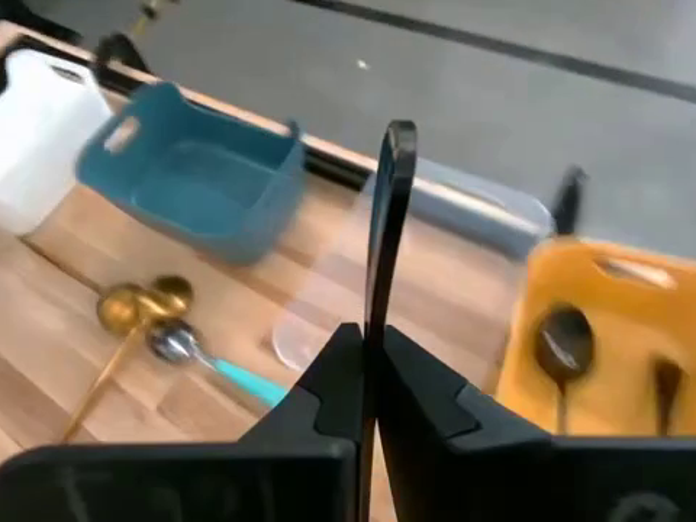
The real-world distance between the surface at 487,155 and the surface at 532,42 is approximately 2 feet.
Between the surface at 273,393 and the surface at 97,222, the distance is 1 foot.
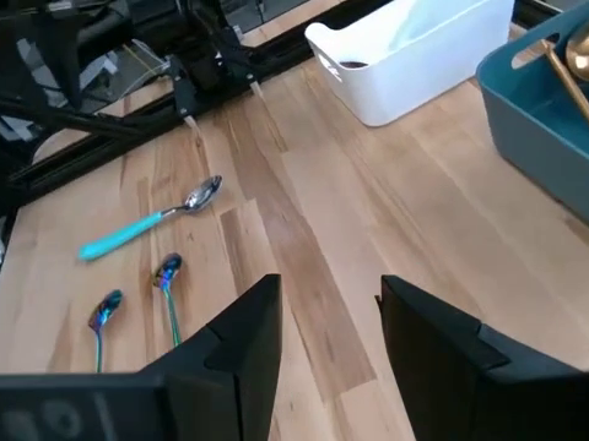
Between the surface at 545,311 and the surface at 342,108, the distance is 1 foot.
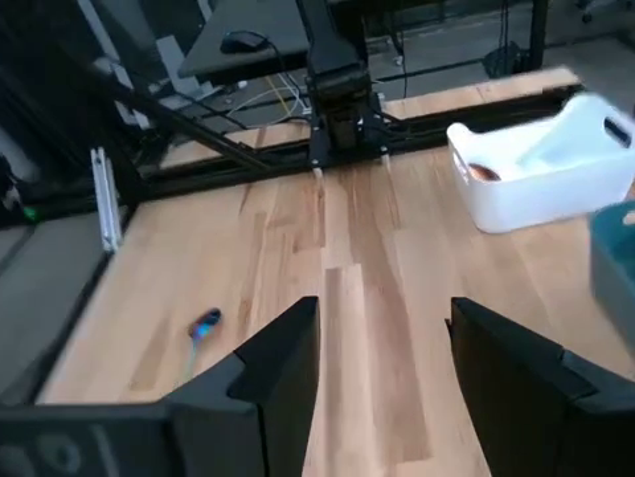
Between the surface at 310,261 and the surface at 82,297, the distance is 1 foot.
